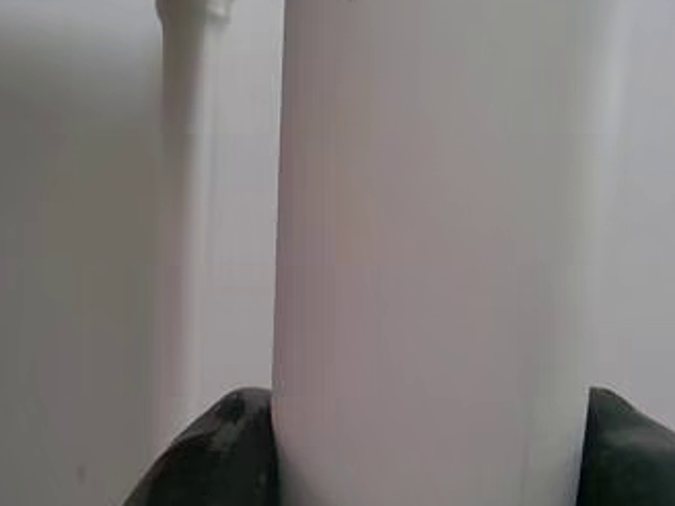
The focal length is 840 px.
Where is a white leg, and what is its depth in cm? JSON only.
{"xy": [447, 9], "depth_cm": 6.9}
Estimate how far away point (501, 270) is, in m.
0.071
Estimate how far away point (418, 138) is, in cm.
7.0
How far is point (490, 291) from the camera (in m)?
0.071
